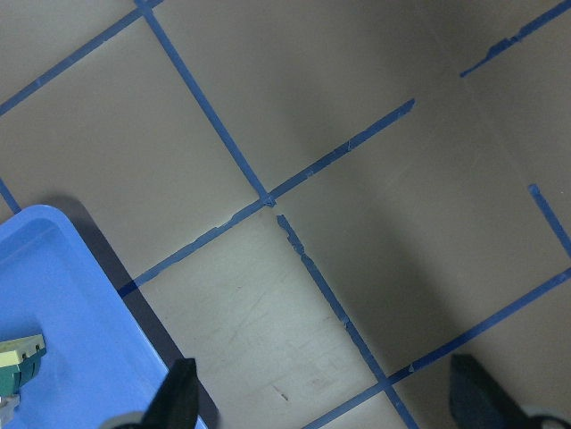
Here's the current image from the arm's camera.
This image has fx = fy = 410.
How far away from the viewer does the point at (516,231) sit in m? Reply in plain English.
0.431 m or so.

Find the distance between the point at (372,154) and the camera. Measure in m. Reply in plain English.
Roughly 0.432 m.

is the point at (114,313) further away than 0.65 m from cam
Write 1 for yes and 0 for no.
0

Give me the depth of the point at (468,140). Measure in m. Reply in plain English.
Its depth is about 0.426 m.

What's the z-distance of the point at (334,29) from the camera in m? Reply in plain English.
About 0.425 m from the camera.

What depth does the camera see the point at (240,215) at in m? Reply in plain English.
It's roughly 0.443 m from the lens.

